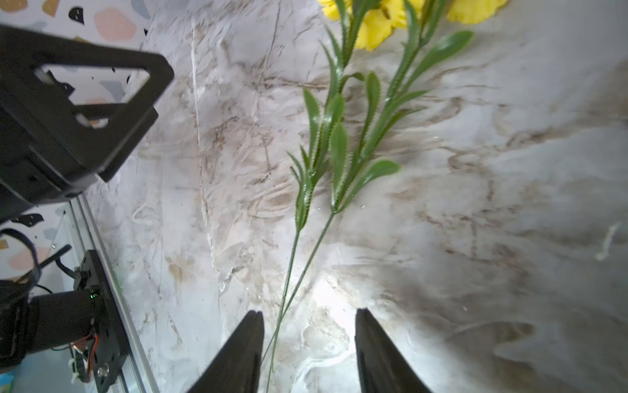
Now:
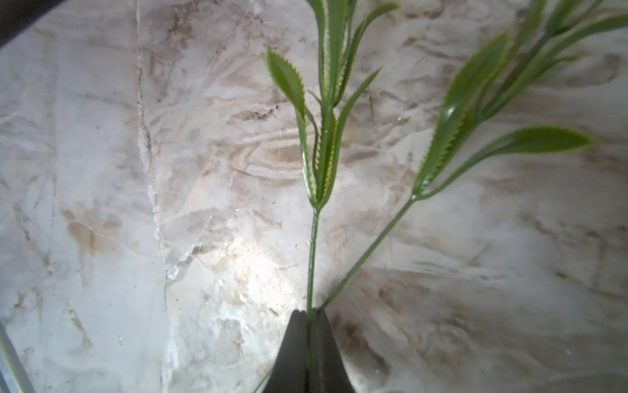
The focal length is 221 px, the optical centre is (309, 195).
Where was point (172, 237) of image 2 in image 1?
[220, 264]
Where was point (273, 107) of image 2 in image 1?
[267, 174]
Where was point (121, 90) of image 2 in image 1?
[192, 181]
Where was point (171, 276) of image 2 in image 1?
[221, 290]
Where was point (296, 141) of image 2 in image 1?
[282, 192]
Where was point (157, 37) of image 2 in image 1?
[208, 147]
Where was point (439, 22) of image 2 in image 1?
[351, 102]
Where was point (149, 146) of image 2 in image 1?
[207, 210]
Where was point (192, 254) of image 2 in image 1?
[232, 273]
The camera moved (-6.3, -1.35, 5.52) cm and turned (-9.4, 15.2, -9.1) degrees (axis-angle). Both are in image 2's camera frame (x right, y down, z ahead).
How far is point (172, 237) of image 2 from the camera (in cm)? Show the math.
Same point in image 1: (220, 264)
Lens distortion: small
Corrected for the turn = (220, 264) rotated by (9.4, -15.2, 9.1) degrees = (138, 212)
Shift in x = 138 − 172 = -34 px
Pixels from centre = 138 − 309 = -171 px
Depth = (focal length × move right − pixels from centre × move ahead) / shift = (221 × (-6.3) − (-171) × 5.52) / (-34) = (-1392.3 − (-943.92)) / (-34) = -448.38 / (-34) = 13.2 cm
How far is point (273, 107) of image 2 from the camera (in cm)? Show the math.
Same point in image 1: (267, 174)
Lens distortion: small, but non-square pixels can throw off triangulation
Depth by eye ≈ 12.6 cm
